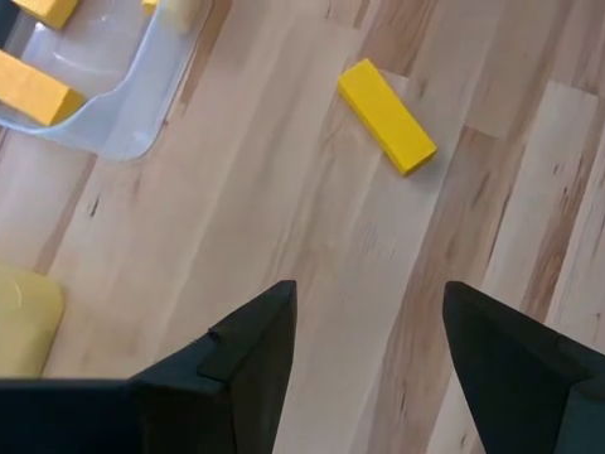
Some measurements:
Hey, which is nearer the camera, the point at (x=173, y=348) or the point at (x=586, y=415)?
The point at (x=586, y=415), it seems.

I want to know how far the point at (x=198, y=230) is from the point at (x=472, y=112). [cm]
That's roughly 19.6 centimetres.

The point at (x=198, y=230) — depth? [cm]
27.3 centimetres or so.

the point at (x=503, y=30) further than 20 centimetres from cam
yes

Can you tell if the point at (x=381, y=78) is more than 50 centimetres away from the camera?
no

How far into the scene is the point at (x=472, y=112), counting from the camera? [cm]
Approximately 26.1 centimetres.

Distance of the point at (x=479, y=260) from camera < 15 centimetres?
no

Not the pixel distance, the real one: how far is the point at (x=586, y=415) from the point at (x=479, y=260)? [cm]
21.1 centimetres

